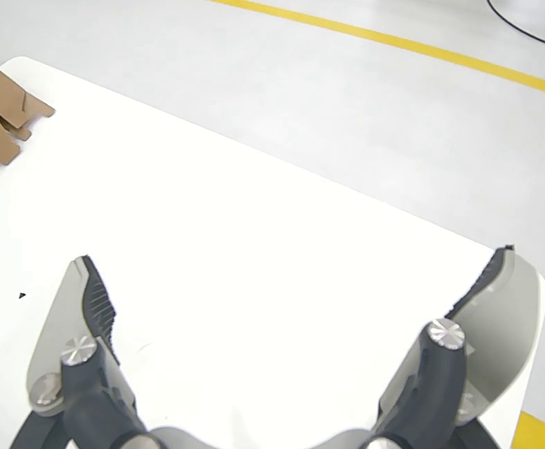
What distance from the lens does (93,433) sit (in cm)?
6.1

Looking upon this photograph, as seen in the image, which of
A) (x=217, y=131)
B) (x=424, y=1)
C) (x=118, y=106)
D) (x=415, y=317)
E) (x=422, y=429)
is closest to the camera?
(x=422, y=429)

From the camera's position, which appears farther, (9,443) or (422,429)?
(9,443)

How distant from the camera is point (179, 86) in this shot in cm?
148.0

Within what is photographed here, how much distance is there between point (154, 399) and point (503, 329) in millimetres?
335

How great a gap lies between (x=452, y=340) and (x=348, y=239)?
0.33m

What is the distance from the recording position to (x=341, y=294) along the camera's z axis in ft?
1.18

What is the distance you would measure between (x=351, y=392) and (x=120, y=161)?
0.43 m

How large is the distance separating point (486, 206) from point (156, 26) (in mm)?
1781

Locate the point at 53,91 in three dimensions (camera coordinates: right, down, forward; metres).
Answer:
(-0.395, -0.239, 0.590)

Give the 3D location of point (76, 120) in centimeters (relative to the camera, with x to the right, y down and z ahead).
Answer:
(-32.5, -17.1, 54.6)

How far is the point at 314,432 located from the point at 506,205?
1.16m

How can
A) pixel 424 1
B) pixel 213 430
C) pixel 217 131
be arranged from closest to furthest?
pixel 213 430, pixel 217 131, pixel 424 1

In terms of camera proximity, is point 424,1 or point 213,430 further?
point 424,1

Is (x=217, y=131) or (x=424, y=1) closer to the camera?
(x=217, y=131)

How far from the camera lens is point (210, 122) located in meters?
1.36

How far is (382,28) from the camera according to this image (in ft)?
5.67

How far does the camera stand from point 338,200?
1.398 ft

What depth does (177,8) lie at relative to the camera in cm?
183.9

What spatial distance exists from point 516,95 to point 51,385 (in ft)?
6.13

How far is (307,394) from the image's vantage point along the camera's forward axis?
12.21 inches

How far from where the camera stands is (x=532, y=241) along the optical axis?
1.03m

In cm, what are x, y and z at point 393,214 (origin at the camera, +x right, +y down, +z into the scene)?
(14.8, -1.2, 40.7)
